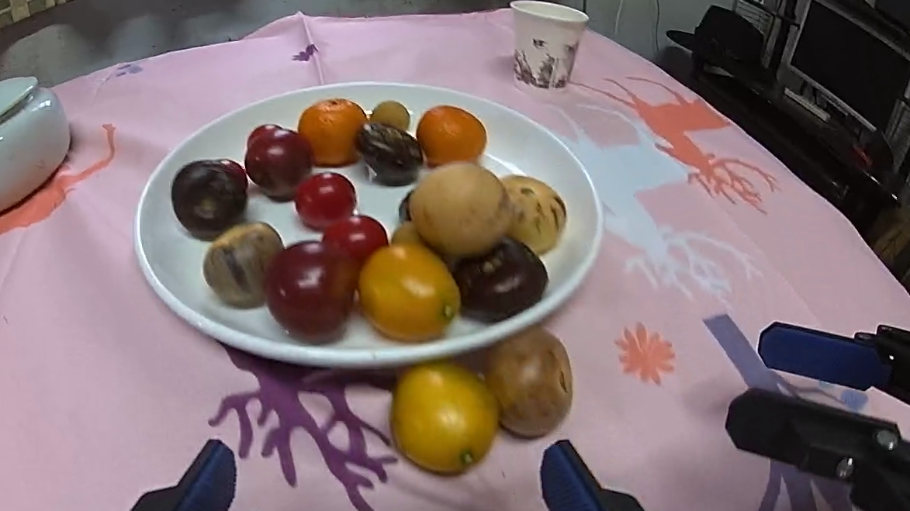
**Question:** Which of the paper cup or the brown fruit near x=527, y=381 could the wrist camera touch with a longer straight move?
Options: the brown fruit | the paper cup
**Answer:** the paper cup

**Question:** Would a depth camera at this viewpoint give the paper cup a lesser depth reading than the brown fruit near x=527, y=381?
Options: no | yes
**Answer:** no

